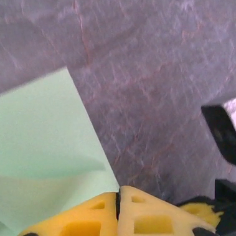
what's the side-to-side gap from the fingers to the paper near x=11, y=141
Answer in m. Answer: 0.049 left
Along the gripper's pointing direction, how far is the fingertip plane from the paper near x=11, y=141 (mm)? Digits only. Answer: 21
